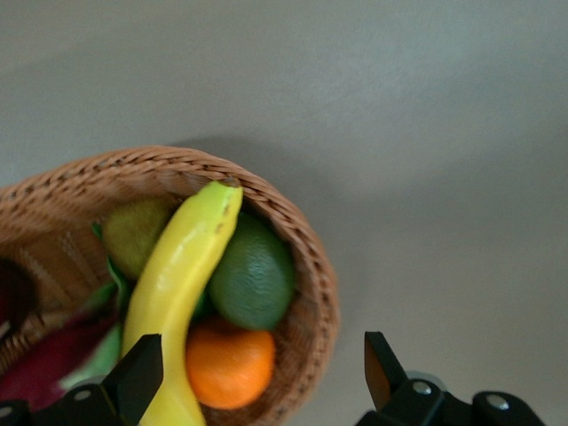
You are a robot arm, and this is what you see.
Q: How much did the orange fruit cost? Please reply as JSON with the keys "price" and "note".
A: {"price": null, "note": "The photo doesn't show what the orange fruit cost, so I can't tell."}
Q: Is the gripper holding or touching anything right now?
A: Nothing appears to be held between the open jaws, though one jaw overlaps the banana in view and I can't tell whether it touches it.
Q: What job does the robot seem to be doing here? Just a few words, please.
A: Possibly picking or placing fruit
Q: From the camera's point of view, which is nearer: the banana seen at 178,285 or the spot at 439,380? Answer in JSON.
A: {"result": "banana seen at 178,285"}
